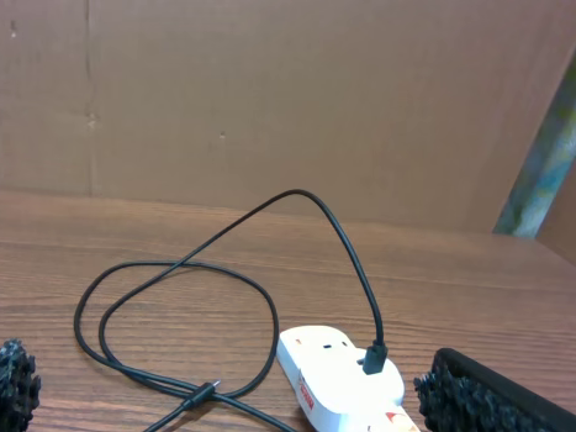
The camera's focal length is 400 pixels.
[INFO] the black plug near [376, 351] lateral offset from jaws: Right: 0.092 meters
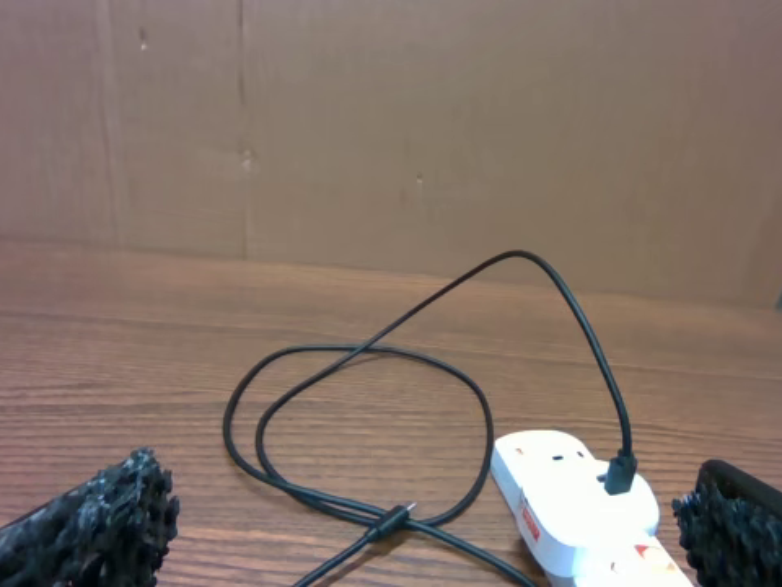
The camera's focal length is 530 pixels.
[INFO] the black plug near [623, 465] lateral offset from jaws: Right: 0.092 meters
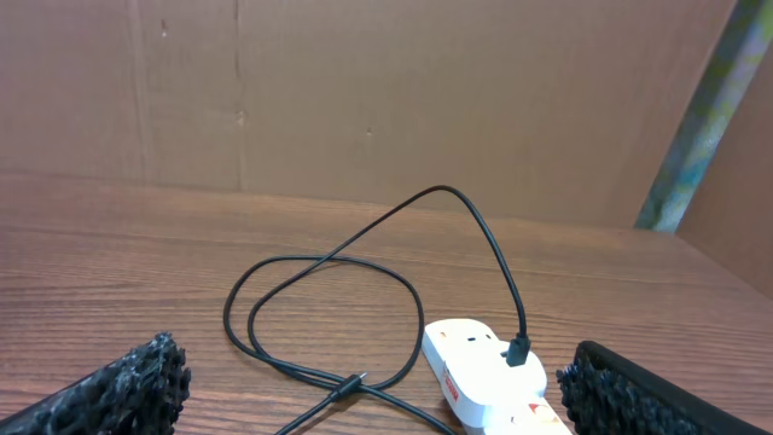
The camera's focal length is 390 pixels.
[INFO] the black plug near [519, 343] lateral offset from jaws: Right: 0.092 meters
